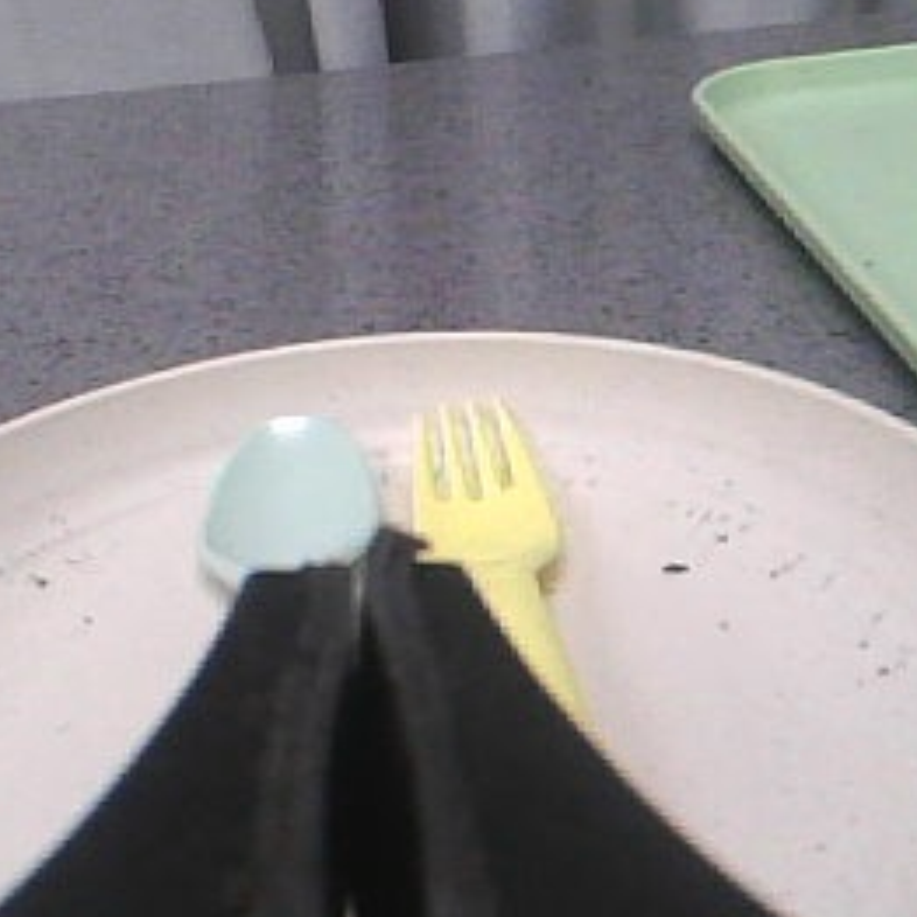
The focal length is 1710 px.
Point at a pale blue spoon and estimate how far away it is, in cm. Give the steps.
Position in the image: (285, 498)
Edges: (203, 520), (376, 474)
Apparent size = sqrt((376 - 203)^2 + (520 - 474)^2) = 179 px
Actual size ≈ 3.3 cm
Depth = focal length * actual size / apparent size = 1710 * 3.3 / 179 = 31.5 cm
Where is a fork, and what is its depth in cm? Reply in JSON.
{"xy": [488, 512], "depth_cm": 30.5}
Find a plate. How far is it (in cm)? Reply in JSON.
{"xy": [841, 638], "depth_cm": 27.0}
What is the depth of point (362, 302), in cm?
43.1
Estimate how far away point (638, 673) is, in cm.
27.0
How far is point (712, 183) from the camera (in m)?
0.49
